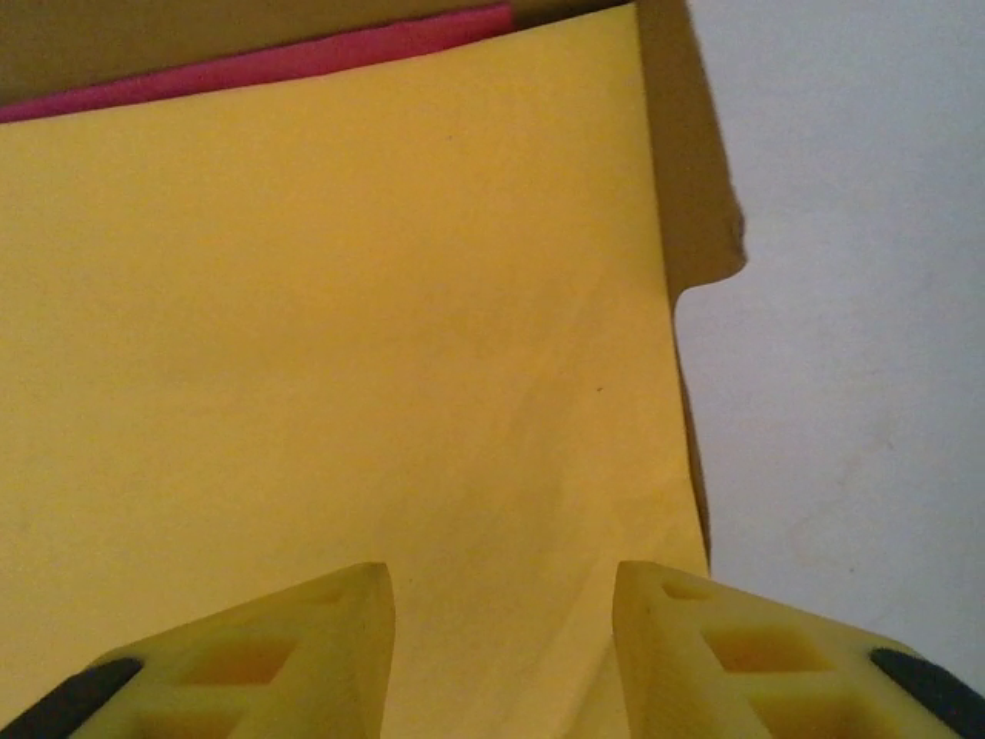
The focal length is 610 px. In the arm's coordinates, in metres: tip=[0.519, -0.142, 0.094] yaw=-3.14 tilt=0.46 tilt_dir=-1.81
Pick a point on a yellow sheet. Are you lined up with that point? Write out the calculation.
Yellow sheet: pixel (333, 322)
Where the gripper would land: (477, 514)
Error right in the image ≈ -0.033 m
Error up in the image ≈ 0.045 m
Image right, in the arm's axes = (cos(yaw), sin(yaw)) = (cos(-3.14), sin(-3.14)) = (-1.000, -0.002)
Image up, in the arm's axes = (-sin(yaw), cos(yaw)) = (0.002, -1.000)
Move = error right × image right + error up × image up = -0.033 × (-1.000, -0.002) + 0.045 × (0.002, -1.000) = (0.033, -0.045) m
Goal = tip + move = (0.519, -0.142) + (0.033, -0.045) = (0.552, -0.187) m
Length of the move = √(0.033² + (-0.045)²) = 0.056 m
Lined up (within 0.02 m)? 0.056 ≥ 0.02, so no
